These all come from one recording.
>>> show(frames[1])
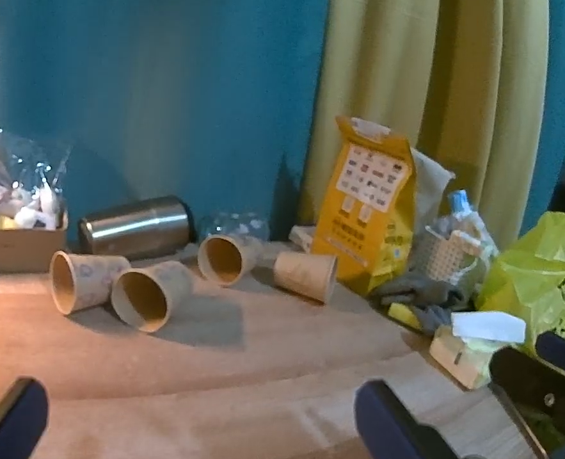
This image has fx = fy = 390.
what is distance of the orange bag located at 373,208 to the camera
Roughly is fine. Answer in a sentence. The orange bag located at 373,208 is at a depth of 594mm.
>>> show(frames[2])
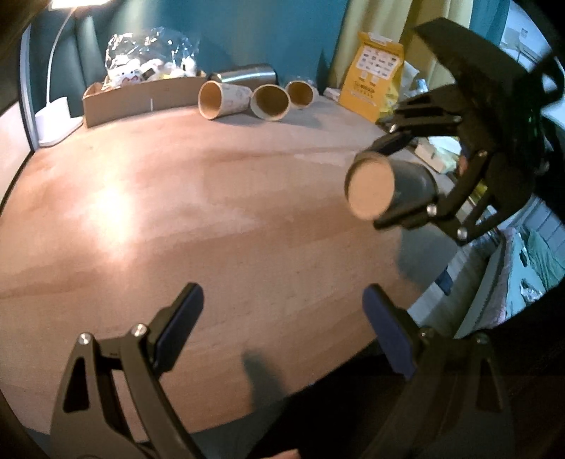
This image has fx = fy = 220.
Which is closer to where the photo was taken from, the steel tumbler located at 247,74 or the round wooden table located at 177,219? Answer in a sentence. Of the steel tumbler located at 247,74 and the round wooden table located at 177,219, the shallower in depth is the round wooden table.
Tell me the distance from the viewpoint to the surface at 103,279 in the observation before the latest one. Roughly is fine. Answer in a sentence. The distance from the camera to the surface at 103,279 in the observation before the latest one is 396mm.
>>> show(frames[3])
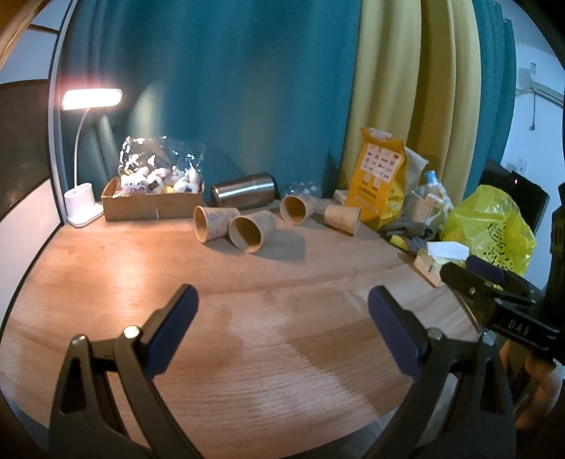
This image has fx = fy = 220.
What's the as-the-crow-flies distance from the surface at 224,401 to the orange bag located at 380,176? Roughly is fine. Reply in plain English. Straight-line distance, the surface at 224,401 to the orange bag located at 380,176: 566mm.
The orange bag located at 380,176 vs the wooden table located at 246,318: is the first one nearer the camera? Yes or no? no
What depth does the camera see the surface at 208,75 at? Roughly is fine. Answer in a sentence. The picture puts the surface at 208,75 at a depth of 407mm.
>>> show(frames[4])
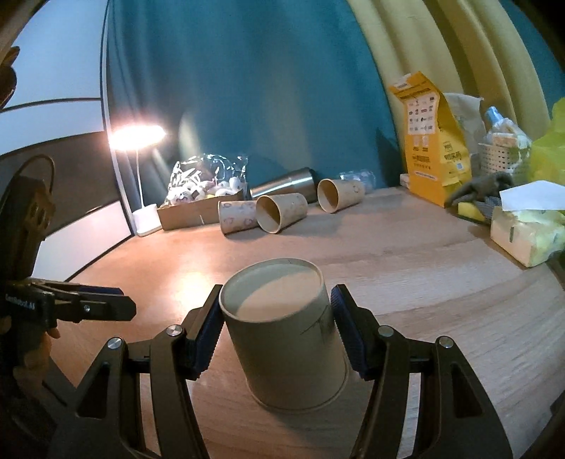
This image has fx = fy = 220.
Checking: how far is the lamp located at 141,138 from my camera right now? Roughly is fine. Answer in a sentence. The camera sees the lamp located at 141,138 at a depth of 496mm.
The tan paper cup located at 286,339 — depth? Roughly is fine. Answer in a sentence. The z-distance from the camera to the tan paper cup located at 286,339 is 84mm.
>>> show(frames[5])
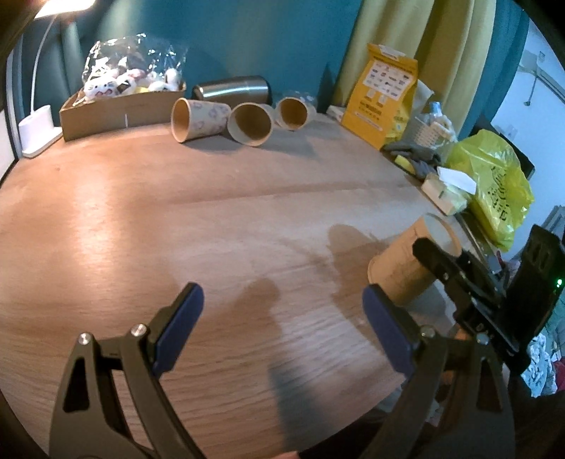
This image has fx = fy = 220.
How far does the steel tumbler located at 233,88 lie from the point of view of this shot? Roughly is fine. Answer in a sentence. The scene depth at the steel tumbler located at 233,88 is 357mm.
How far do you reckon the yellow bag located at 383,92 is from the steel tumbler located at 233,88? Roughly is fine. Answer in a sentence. The actual distance between the yellow bag located at 383,92 and the steel tumbler located at 233,88 is close to 345mm.
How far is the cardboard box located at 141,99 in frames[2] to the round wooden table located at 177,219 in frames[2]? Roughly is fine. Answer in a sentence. The straight-line distance between the cardboard box located at 141,99 in frames[2] and the round wooden table located at 177,219 in frames[2] is 310mm.
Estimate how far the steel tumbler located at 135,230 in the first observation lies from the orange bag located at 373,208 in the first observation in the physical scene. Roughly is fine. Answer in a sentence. A straight line from the orange bag located at 373,208 in the first observation to the steel tumbler located at 135,230 in the first observation would be 351mm long.
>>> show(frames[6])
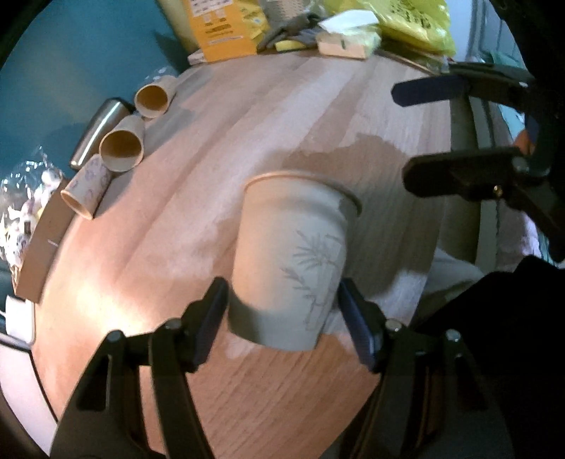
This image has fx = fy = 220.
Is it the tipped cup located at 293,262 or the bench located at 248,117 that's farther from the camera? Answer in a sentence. Out of the tipped cup located at 293,262 and the bench located at 248,117, the one further from the camera is the bench.
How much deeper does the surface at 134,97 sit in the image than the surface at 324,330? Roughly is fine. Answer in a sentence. The surface at 134,97 sits deeper in the scene than the surface at 324,330, by 213mm.
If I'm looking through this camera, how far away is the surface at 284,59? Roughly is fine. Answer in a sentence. The scene depth at the surface at 284,59 is 310mm.
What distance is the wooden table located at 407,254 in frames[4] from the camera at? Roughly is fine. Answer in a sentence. The camera is separated from the wooden table located at 407,254 in frames[4] by 233mm.
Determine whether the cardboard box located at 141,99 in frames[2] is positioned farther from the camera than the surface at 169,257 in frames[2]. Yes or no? yes
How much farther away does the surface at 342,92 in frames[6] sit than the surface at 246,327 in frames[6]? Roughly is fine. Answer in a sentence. With the surface at 246,327 in frames[6] set to zero depth, the surface at 342,92 in frames[6] sits at 142mm.
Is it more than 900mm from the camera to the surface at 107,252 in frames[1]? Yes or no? no
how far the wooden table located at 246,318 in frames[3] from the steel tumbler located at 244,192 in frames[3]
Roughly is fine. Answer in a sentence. The 3D distance between the wooden table located at 246,318 in frames[3] and the steel tumbler located at 244,192 in frames[3] comes to 317mm.
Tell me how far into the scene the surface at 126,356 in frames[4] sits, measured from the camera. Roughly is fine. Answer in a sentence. The surface at 126,356 in frames[4] sits 55mm from the camera.
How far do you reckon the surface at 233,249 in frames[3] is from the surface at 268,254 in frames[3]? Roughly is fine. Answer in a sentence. Measured point to point, the surface at 233,249 in frames[3] and the surface at 268,254 in frames[3] are 68mm apart.
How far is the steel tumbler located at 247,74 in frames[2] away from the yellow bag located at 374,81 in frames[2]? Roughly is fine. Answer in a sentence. The actual distance between the steel tumbler located at 247,74 in frames[2] and the yellow bag located at 374,81 in frames[2] is close to 338mm.
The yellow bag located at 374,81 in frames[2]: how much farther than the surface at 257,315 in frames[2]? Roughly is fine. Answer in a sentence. The depth of the yellow bag located at 374,81 in frames[2] exceeds that of the surface at 257,315 in frames[2] by 305mm.
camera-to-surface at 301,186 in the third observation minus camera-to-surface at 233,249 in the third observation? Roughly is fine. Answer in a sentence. Depth-wise, the surface at 301,186 in the third observation exceeds the surface at 233,249 in the third observation by 209mm.
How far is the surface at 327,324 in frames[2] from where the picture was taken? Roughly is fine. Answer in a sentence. The z-distance from the camera to the surface at 327,324 in frames[2] is 149mm.
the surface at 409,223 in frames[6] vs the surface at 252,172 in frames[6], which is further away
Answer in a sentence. Between the surface at 409,223 in frames[6] and the surface at 252,172 in frames[6], the one lying at greater depth is the surface at 252,172 in frames[6].
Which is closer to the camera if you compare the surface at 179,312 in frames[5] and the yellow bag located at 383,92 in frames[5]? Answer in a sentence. Weighing the surface at 179,312 in frames[5] against the yellow bag located at 383,92 in frames[5] for camera distance, the nearer is the surface at 179,312 in frames[5].
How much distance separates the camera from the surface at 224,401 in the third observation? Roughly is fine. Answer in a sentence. The depth of the surface at 224,401 in the third observation is 172mm.
